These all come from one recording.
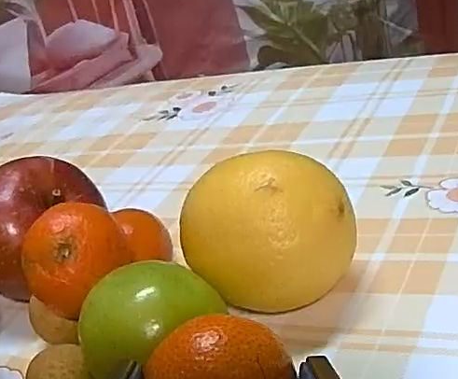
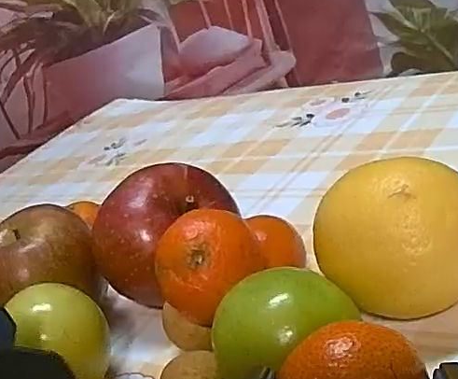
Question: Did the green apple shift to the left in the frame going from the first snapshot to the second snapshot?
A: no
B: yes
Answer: A

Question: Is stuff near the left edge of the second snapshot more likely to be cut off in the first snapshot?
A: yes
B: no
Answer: A

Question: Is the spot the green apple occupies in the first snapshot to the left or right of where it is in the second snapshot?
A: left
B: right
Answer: A

